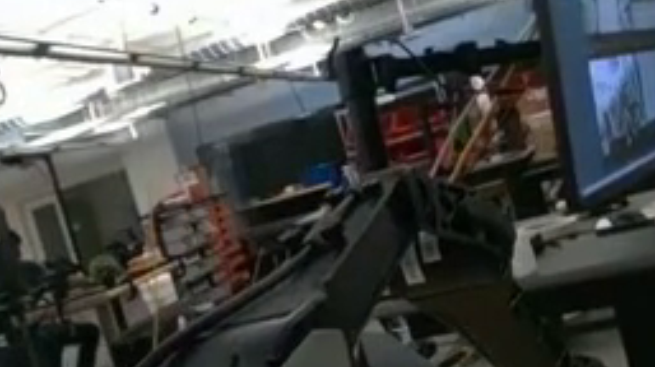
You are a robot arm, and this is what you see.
What is the distance between the camera and the spot at (x=531, y=324)? Reply in plain English.

From where the picture was taken, the spot at (x=531, y=324) is about 59.8 centimeters away.

Checking: how far is the spot at (x=437, y=253) from my camera right now? Reply in plain English.

Seen from the camera, the spot at (x=437, y=253) lies at a depth of 51.4 centimeters.

Along the viewing direction, how far away is the spot at (x=100, y=271)? Reply in plain English.

Along the camera's viewing axis, the spot at (x=100, y=271) is 484.9 centimeters out.

